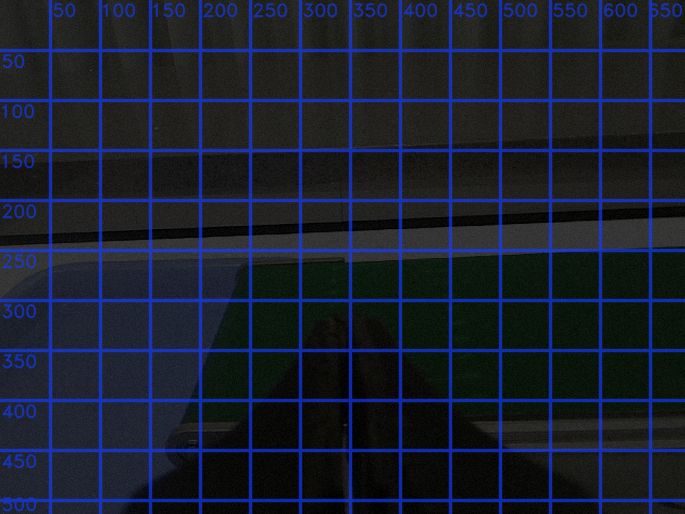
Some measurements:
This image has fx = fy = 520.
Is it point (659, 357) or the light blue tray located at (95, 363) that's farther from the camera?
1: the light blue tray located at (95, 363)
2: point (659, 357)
1
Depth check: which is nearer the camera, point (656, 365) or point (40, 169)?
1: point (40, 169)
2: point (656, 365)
2
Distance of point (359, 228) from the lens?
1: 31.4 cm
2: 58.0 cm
2
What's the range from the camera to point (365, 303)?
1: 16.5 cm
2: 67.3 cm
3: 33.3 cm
3
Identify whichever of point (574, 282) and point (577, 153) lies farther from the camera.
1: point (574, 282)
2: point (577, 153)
2
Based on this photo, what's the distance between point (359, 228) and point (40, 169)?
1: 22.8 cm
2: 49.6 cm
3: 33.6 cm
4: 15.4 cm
3
